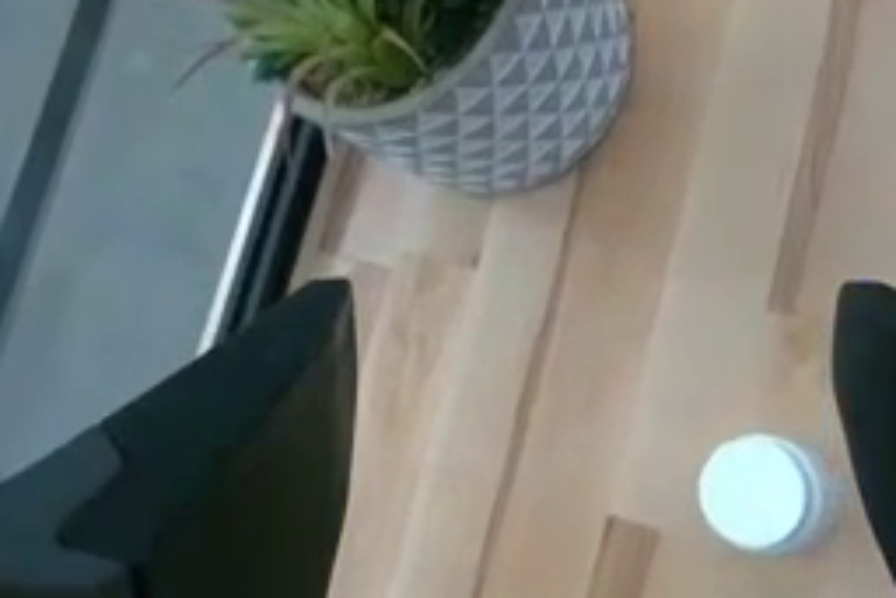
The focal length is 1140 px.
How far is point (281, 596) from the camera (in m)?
0.08
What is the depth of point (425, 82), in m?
0.42
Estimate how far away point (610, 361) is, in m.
0.48
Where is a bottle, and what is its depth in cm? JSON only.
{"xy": [764, 494], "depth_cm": 37.7}
